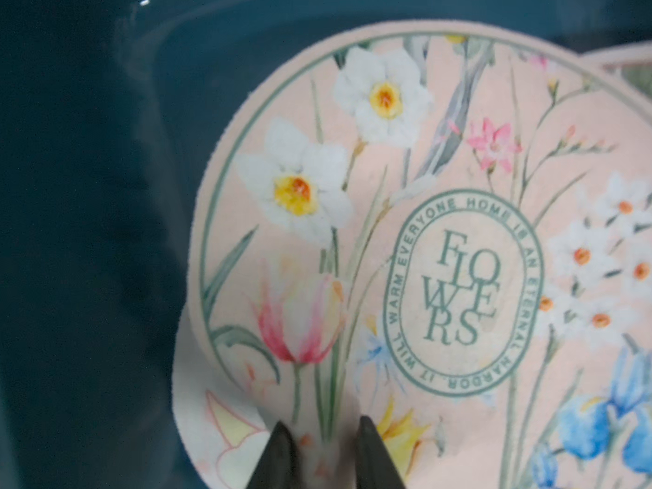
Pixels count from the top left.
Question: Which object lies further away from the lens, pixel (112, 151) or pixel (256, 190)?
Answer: Pixel (112, 151).

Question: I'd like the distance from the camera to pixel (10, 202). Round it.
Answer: 3 in.

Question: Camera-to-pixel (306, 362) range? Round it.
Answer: 4 in.

